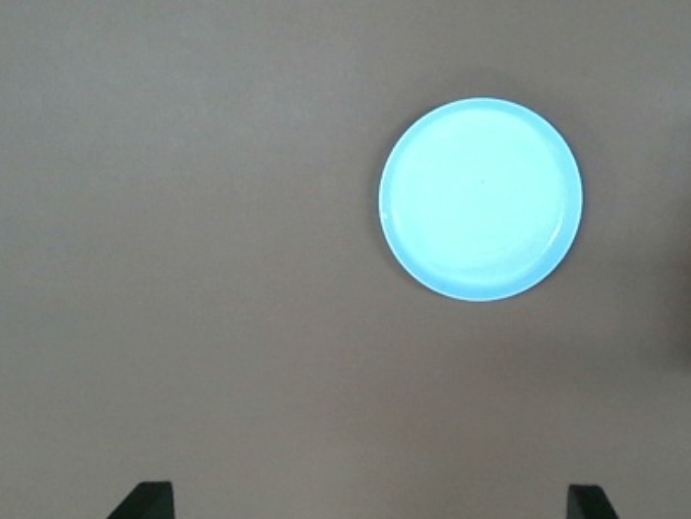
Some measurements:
### Please tell me the depth of the spot at <168, 249> as seen from the camera.
Options: 66.1cm | 24.1cm | 14.5cm | 39.9cm
66.1cm

### How far is the spot at <235, 367> to the spot at <307, 24>?
Options: 66.3cm | 33.4cm
33.4cm

### What's the distance to the spot at <307, 24> from the camera position?
Options: 178.7cm | 104.7cm | 36.0cm | 61.4cm
61.4cm

### Camera distance of the spot at <352, 245>?
Options: 37.4cm | 186.1cm | 63.9cm | 109.0cm
63.9cm

### Tell me how far into the scene the spot at <235, 367> sits, measured from the camera.
Options: 193.3cm | 113.9cm | 67.1cm
67.1cm

### Compute the norm of the vector from the spot at <168, 249> to the spot at <474, 119>.
Options: 18.9cm | 31.6cm | 87.8cm | 52.7cm
31.6cm

### What's the camera's distance to the spot at <474, 119>?
Options: 60.1cm | 101.5cm
60.1cm

### Tell me the distance from the viewpoint to the spot at <489, 401>.
Options: 133.6cm | 64.5cm | 276.4cm | 572.1cm
64.5cm

